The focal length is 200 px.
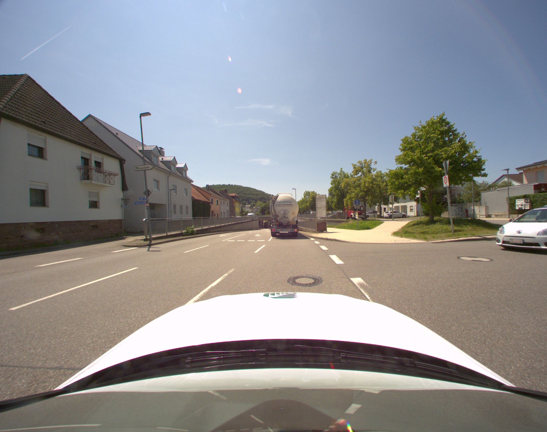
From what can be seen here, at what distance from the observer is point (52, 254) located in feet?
33.4

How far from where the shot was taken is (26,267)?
7032mm

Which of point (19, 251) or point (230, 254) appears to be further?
point (19, 251)

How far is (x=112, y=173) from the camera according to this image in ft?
58.3

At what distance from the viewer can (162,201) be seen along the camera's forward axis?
85.4 ft

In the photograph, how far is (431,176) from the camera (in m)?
14.4

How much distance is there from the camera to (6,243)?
1049cm

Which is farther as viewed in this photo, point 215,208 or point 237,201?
point 237,201

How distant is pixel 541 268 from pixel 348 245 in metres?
6.53

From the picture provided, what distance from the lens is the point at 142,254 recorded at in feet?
30.2

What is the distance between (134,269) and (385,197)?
4922cm

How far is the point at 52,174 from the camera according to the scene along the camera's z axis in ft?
42.0

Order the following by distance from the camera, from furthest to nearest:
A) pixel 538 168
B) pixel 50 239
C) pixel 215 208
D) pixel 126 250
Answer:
pixel 215 208
pixel 538 168
pixel 50 239
pixel 126 250

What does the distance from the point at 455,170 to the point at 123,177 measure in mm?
26488

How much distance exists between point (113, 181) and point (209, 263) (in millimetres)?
16800

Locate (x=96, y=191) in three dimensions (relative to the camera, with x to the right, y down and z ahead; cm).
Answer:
(-1431, -181, 1621)

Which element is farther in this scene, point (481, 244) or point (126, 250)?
point (126, 250)

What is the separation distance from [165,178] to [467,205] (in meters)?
42.5

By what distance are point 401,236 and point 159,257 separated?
1310 cm

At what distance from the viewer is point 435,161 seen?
559 inches

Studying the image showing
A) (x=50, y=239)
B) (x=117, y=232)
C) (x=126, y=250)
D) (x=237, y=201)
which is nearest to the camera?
(x=126, y=250)

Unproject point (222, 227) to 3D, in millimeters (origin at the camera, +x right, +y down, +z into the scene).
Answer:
(-8411, 1985, 31195)

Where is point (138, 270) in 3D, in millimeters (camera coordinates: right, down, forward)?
(-4158, 1641, 6116)
